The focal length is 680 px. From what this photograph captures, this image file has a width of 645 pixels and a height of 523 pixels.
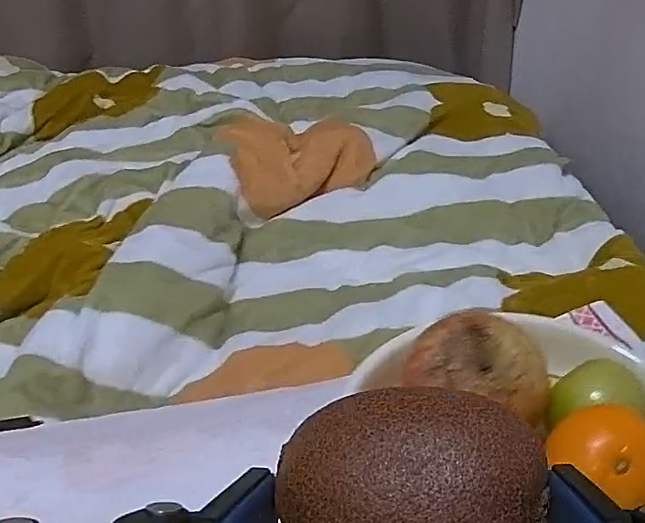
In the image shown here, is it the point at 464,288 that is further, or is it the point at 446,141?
the point at 446,141

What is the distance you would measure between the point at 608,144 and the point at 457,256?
47.7cm

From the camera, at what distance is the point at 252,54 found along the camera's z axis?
1.389 metres

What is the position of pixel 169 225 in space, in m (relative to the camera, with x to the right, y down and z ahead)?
(-0.170, -0.041, 0.746)

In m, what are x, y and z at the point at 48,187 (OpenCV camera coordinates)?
(-0.374, -0.105, 0.878)

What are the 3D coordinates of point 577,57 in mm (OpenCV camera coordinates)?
(444, -375, 1125)

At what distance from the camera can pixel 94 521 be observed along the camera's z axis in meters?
0.300

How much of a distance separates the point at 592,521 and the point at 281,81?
45.24 inches

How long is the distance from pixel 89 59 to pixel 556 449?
1.336 meters

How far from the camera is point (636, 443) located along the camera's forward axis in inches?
10.03

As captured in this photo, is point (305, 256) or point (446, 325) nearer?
point (446, 325)

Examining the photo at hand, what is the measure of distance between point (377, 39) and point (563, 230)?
0.805 metres

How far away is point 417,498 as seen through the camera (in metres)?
0.129

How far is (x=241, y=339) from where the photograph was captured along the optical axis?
0.672 metres

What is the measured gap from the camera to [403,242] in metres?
0.811

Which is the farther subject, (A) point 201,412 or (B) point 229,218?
(B) point 229,218

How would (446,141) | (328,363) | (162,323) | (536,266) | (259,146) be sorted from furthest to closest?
(446,141) > (259,146) > (536,266) > (162,323) > (328,363)

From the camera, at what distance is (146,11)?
1.303 m

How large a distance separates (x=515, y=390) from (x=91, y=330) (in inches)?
17.02

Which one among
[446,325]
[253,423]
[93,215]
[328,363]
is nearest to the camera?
[446,325]

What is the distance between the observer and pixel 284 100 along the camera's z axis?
1.118 meters

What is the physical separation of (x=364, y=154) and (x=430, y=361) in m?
0.659

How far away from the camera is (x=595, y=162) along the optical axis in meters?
1.117
